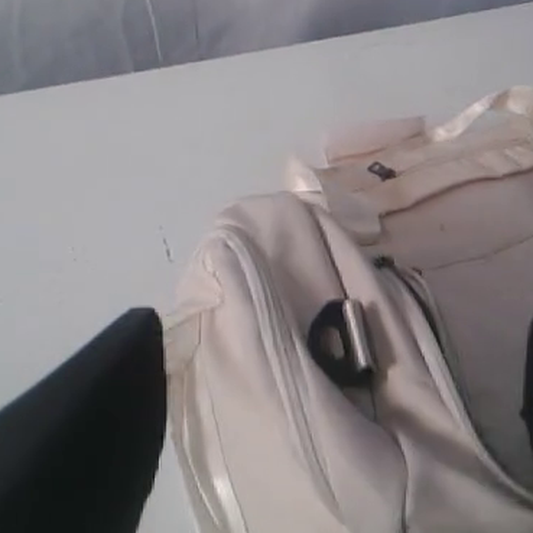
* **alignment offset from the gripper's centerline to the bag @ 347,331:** right 0.1 inches, then down 5.0 inches
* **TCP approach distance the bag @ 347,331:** 7.9 inches
